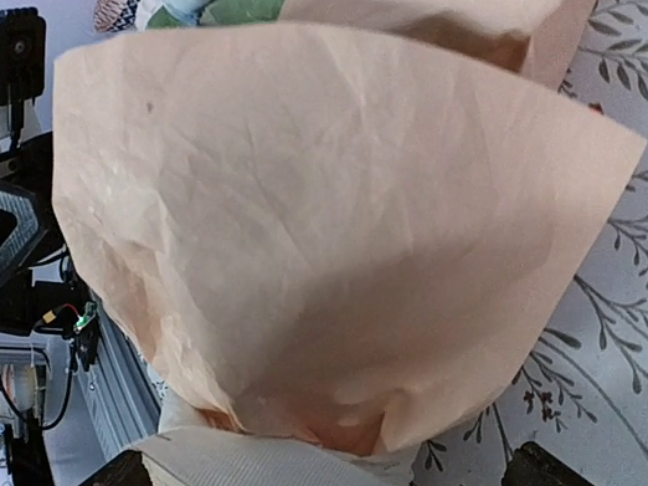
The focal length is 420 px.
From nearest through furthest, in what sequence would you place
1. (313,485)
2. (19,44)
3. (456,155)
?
1. (456,155)
2. (313,485)
3. (19,44)

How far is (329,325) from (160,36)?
0.06m

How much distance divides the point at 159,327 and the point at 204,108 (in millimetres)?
65

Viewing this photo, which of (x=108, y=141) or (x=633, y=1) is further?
(x=633, y=1)

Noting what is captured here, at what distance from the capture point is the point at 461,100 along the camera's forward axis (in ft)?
0.20

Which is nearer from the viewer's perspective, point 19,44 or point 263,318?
point 263,318

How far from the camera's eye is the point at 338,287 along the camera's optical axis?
0.07 meters

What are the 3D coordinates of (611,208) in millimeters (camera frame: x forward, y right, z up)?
(72, 58, 8)

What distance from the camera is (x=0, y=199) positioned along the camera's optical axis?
142mm

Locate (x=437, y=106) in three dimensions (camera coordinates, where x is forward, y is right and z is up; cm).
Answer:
(6.1, 1.7, 2.1)

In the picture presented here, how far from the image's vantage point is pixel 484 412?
130 mm

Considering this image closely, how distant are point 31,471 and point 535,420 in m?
4.03

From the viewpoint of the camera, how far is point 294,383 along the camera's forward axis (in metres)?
0.08

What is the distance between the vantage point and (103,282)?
99 millimetres

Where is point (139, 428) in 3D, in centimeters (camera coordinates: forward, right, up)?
(32.6, -16.4, -16.3)

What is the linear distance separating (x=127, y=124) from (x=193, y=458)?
7.0cm

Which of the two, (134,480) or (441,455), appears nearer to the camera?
(134,480)

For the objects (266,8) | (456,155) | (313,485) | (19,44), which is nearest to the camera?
(456,155)

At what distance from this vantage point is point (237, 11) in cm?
12.5

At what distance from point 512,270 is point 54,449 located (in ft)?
2.90

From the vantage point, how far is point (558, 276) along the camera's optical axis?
80 mm

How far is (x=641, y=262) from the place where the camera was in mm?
101
